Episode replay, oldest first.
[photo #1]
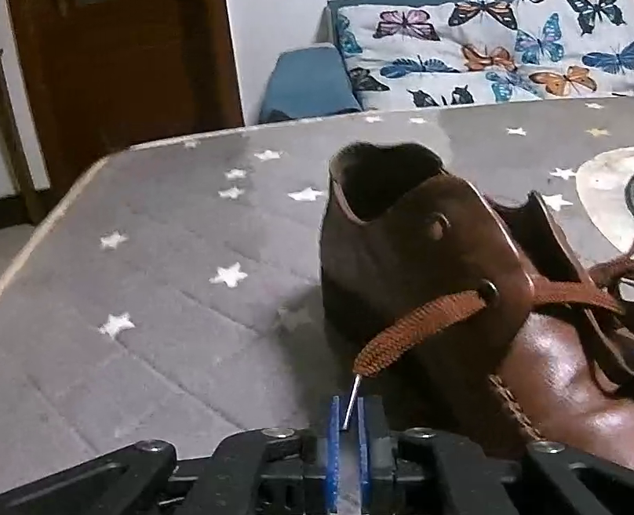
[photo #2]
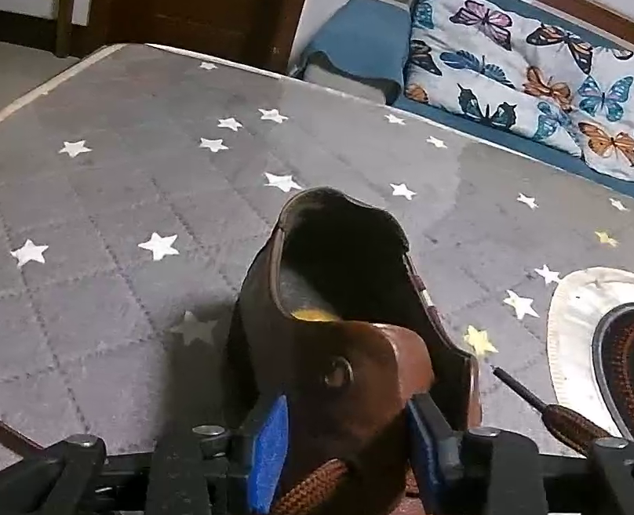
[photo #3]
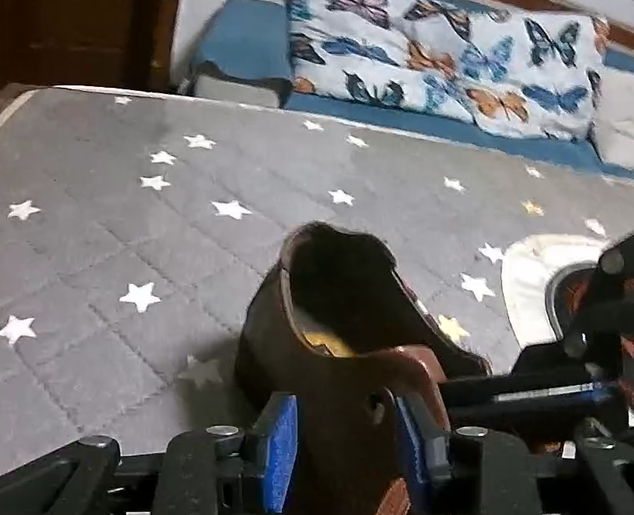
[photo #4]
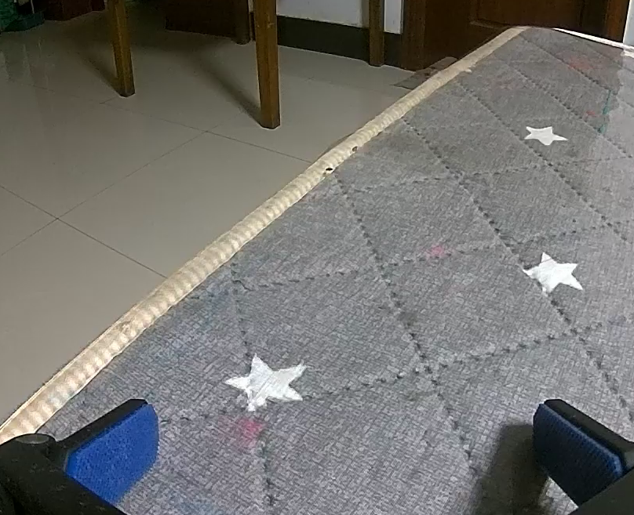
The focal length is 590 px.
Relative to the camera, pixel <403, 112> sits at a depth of 0.32 m.
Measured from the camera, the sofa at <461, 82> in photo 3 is 1.84 m away.
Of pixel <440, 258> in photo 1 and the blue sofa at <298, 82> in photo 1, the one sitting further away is the blue sofa at <298, 82> in photo 1.
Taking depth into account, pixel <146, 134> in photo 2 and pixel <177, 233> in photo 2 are 0.13 m apart.
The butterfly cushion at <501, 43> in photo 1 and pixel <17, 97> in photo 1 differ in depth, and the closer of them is the butterfly cushion at <501, 43> in photo 1.
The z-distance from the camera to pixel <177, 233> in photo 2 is 0.35 m.
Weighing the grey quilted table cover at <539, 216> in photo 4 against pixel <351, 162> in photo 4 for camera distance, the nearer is the grey quilted table cover at <539, 216> in photo 4.
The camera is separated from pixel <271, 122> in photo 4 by 1.79 m.
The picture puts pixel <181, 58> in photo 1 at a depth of 2.28 m.
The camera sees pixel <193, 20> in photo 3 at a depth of 1.97 m.
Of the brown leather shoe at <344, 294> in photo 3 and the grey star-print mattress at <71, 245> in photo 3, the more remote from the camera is the grey star-print mattress.
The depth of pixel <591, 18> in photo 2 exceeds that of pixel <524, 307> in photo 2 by 1.55 m.
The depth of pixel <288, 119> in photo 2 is 0.52 m.
